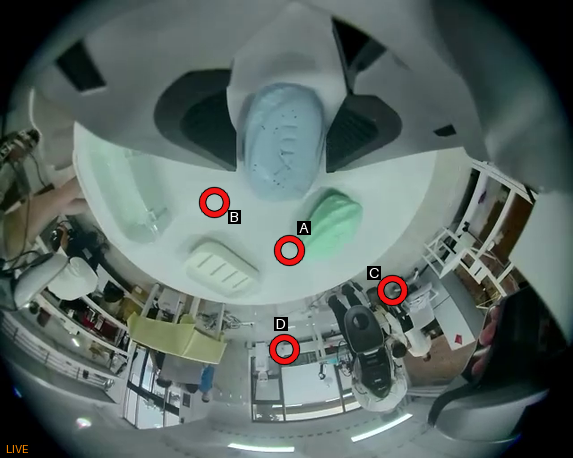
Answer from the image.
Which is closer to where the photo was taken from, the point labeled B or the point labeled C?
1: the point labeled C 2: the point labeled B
2
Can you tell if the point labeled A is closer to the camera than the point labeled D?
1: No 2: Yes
2
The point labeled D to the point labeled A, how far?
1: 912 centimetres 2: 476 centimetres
2
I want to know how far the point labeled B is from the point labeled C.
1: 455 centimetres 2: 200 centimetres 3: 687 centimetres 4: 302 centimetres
4
